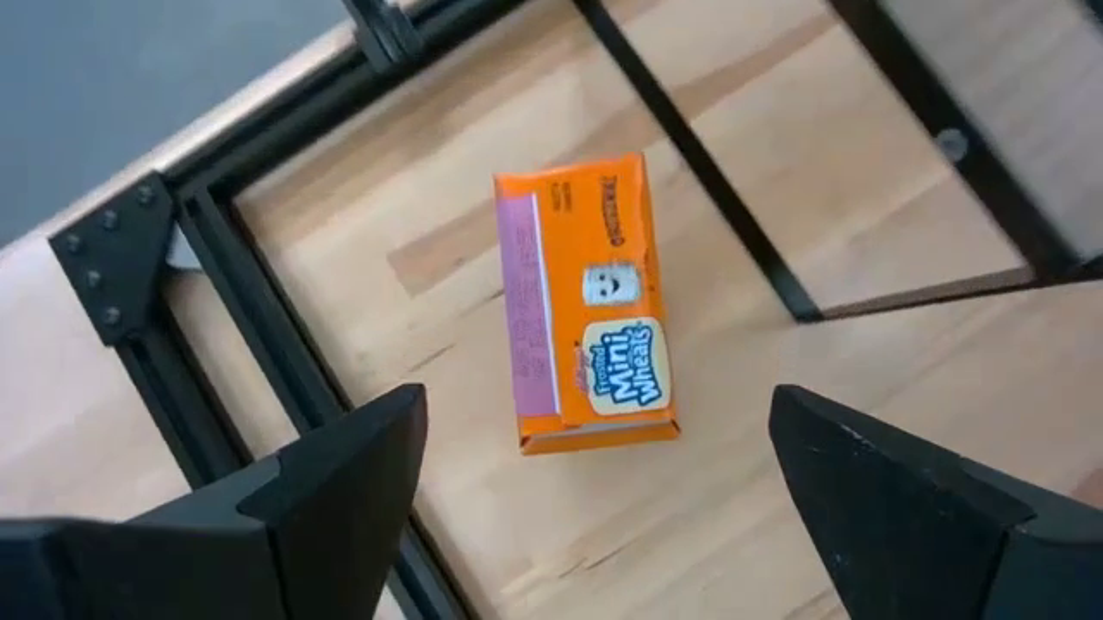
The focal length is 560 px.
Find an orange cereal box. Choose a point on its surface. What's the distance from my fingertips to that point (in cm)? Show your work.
Where the fingertips would meet: pixel (607, 412), depth ≈ 11.0 cm
Orange cereal box: pixel (576, 229), depth ≈ 14.0 cm
Forward = object depth − fingertip depth = 14.0 − 11.0 = 3.0 cm
Right of the fingertips ≈ -0.5 cm
Down from the fingertips ≈ -4.0 cm
Total distance = √(forward² + right² + down²) = √(3.0² + (-0.5)² + (-4.0)²) = 5.0 cm
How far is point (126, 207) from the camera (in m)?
0.27
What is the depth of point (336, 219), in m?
0.27
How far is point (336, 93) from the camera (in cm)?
27.0
